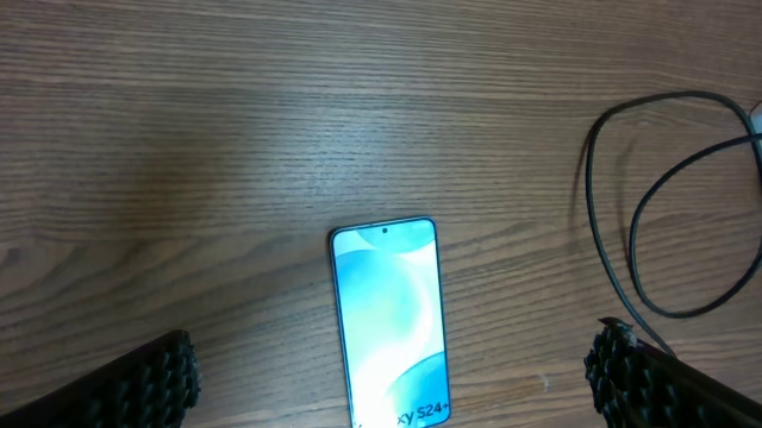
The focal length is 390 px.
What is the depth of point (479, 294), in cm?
29.8
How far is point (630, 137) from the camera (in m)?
0.33
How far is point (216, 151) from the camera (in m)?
0.24
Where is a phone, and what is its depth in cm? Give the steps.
Location: (385, 255)
Edges: (339, 328), (443, 320)
Size in pixels = √((443 − 339)² + (328 − 320)²) = 104 px
Physical size ≈ 7.6 cm
Depth = focal length × physical size / size in pixels = 390 × 7.6 / 104 = 28.5 cm
